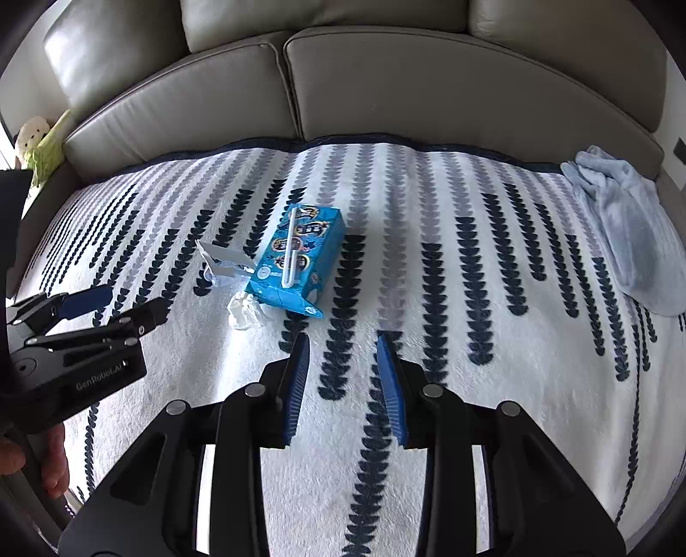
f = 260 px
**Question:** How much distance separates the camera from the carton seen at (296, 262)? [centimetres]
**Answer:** Approx. 25 centimetres

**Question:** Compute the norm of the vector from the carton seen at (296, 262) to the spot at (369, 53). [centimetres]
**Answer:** Approx. 35 centimetres

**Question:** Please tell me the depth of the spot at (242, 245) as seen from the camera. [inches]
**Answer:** Approx. 13 inches

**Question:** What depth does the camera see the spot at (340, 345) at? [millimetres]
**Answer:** Approx. 249 millimetres

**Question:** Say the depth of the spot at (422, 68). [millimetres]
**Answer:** Approx. 307 millimetres

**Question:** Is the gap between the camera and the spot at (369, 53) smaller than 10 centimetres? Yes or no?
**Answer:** No

